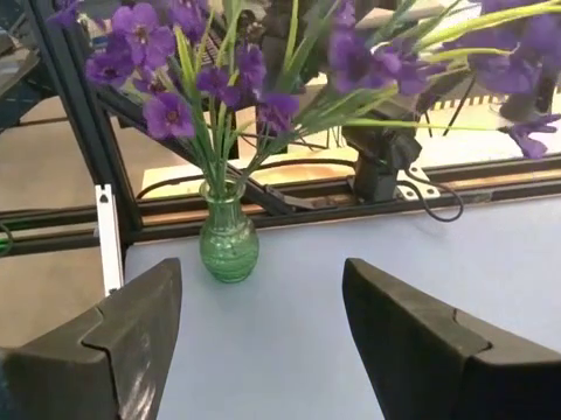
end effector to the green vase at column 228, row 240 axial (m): 0.29
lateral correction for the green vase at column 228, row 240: left
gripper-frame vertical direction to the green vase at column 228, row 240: down
